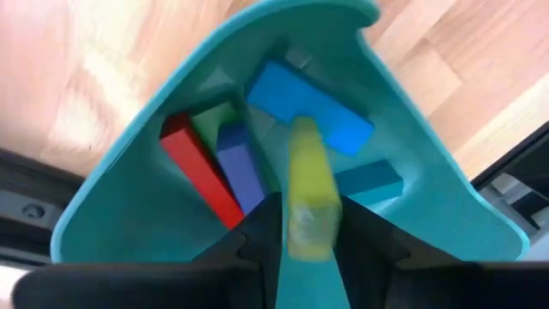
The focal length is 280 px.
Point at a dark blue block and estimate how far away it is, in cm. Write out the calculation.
Position in the image: (235, 155)
Endpoints: (224, 172), (256, 162)
Size in the image = sqrt((256 - 224)^2 + (172 - 162)^2) = 34 px
Actual size ≈ 1.7 cm
Distance = focal length * actual size / size in the image = 280 * 1.7 / 34 = 14.0 cm
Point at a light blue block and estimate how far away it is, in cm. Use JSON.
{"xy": [283, 94], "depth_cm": 14.3}
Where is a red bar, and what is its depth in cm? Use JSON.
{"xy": [180, 141], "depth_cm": 13.9}
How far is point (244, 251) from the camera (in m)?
0.061
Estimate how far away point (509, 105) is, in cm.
19.5
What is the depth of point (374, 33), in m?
0.149
